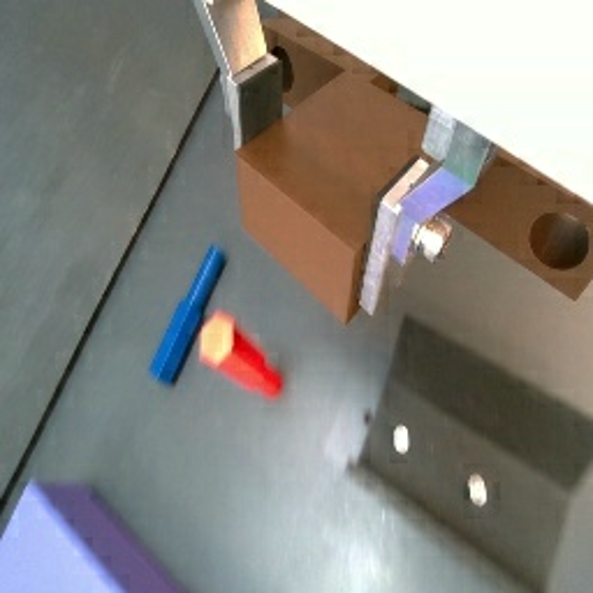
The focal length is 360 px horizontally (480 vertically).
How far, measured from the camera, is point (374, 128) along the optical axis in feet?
0.532

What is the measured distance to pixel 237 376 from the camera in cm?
22.7

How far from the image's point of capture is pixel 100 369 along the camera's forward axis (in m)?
0.348

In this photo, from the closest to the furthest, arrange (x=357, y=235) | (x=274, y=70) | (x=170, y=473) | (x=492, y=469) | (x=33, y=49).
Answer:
(x=357, y=235) → (x=274, y=70) → (x=492, y=469) → (x=170, y=473) → (x=33, y=49)

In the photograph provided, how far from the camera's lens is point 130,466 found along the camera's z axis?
0.311 meters

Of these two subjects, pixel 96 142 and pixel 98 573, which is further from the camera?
pixel 96 142

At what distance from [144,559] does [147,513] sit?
28 millimetres

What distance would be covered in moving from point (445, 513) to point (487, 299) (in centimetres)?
11.7

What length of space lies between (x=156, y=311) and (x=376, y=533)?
0.240 m

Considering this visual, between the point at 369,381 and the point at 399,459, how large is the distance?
1.86 inches

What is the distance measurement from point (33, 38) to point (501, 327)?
0.432 metres

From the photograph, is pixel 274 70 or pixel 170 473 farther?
pixel 170 473

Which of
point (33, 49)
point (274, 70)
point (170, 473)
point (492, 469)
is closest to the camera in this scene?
point (274, 70)

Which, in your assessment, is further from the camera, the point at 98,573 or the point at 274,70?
the point at 98,573

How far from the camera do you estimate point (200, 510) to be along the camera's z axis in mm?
284

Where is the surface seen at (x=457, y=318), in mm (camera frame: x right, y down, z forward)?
(125, 11, 268)

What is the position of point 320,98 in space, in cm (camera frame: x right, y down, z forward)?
(1.5, -7.3, 17.5)

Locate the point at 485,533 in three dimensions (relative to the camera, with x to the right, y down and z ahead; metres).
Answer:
(0.122, 0.110, 0.223)

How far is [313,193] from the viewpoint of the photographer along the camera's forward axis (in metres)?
0.140

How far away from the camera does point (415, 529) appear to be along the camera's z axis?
0.788ft

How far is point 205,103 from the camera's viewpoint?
15.87 inches

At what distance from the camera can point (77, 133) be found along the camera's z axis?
13.50 inches

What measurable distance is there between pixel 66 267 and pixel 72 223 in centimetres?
3.2
